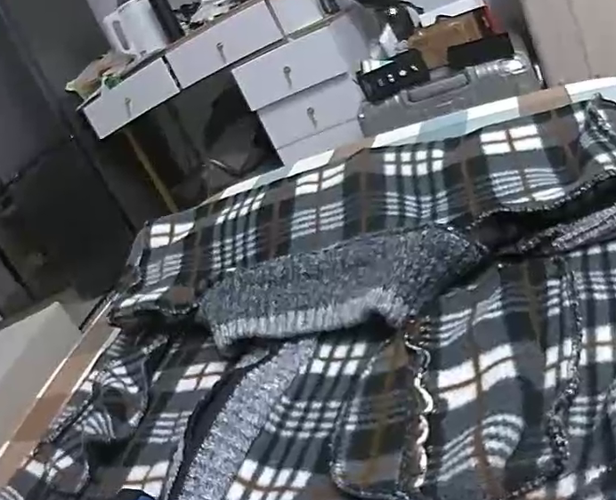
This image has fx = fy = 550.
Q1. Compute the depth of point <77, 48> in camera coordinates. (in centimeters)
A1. Roughly 189.7 cm

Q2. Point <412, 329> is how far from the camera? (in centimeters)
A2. Roughly 30.2 cm

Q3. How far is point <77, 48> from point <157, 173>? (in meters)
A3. Roughly 0.614 m

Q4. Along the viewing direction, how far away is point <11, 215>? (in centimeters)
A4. Roughly 219.0 cm

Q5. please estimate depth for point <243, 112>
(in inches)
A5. Roughly 73.5 in

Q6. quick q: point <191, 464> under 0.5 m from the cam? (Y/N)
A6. Y

